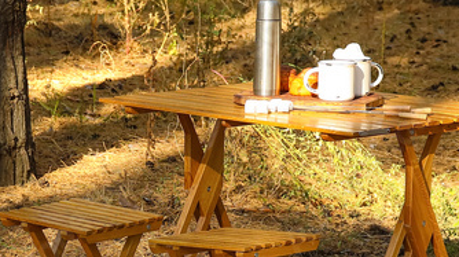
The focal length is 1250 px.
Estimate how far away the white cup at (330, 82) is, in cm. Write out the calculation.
Edges: (303, 80), (355, 80)
Physical size ≈ 22.8 cm
Size in pixels = 355 − 303 = 52 px
Depth = focal length × physical size ÷ size in pixels = 1250 × 22.8 ÷ 52 = 548.1 cm
